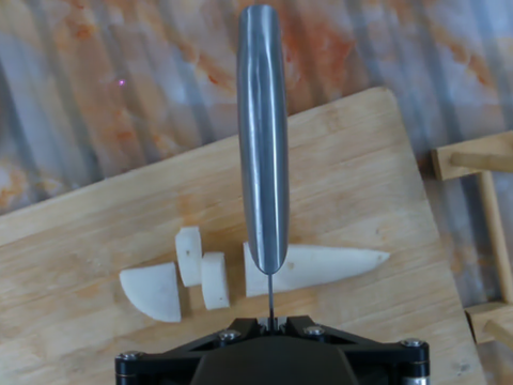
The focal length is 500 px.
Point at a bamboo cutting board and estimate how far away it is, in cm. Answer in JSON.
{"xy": [35, 320], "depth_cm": 32.3}
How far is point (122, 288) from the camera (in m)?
0.323
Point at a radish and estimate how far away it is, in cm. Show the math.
Location: (148, 282)
Opposite edges: (146, 267), (155, 319)
Size in pixels = sqrt((155 - 146)^2 + (319 - 267)^2) = 53 px
True size: about 3.4 cm
Depth = focal length * true size / size in pixels = 500 * 3.4 / 53 = 32.1 cm
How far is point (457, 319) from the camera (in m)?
0.322
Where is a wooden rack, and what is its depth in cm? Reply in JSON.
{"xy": [459, 165], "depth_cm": 31.5}
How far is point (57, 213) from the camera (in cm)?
32.3
